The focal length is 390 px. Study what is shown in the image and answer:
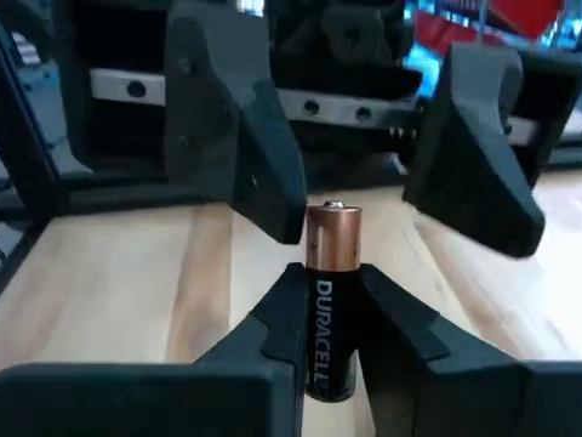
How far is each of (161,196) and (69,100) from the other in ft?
1.084

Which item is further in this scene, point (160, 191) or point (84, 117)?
point (160, 191)

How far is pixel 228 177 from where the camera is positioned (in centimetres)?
11.5

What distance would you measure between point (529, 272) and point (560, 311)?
46 millimetres

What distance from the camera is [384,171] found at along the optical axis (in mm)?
475

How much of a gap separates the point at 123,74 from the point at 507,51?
13.5cm

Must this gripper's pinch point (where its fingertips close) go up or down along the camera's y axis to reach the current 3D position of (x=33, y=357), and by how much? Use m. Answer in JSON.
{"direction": "down", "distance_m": 0.085}

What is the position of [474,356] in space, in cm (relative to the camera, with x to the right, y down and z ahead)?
(2.8, 2.1, 6.0)

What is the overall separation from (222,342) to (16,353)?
0.317 meters

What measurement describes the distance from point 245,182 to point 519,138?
0.125m

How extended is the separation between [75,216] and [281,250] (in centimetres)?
24.7

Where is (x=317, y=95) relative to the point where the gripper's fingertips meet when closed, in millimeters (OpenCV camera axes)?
(-4, -65, 40)

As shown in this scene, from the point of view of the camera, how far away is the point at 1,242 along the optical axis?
0.425 m

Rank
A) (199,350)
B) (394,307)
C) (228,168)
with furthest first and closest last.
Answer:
(199,350) → (228,168) → (394,307)

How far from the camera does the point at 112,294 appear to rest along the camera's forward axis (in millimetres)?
348

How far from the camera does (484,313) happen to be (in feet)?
1.015

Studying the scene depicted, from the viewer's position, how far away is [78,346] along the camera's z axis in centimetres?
30.3

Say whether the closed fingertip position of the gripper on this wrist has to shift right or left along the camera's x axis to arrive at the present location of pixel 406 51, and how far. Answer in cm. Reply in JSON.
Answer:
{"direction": "right", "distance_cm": 3.3}

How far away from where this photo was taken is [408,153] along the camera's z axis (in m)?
0.167

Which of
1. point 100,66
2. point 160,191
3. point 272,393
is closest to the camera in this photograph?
point 272,393

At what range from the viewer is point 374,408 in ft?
0.274

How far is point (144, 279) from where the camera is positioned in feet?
1.183

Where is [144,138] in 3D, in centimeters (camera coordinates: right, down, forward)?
(-5.6, -3.1, 15.3)

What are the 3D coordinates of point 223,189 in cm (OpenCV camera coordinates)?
(-2.0, -0.9, 11.9)

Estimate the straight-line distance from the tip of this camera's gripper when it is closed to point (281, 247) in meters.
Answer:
0.284

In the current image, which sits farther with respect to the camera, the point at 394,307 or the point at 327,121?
the point at 327,121

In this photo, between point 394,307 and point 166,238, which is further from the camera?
point 166,238
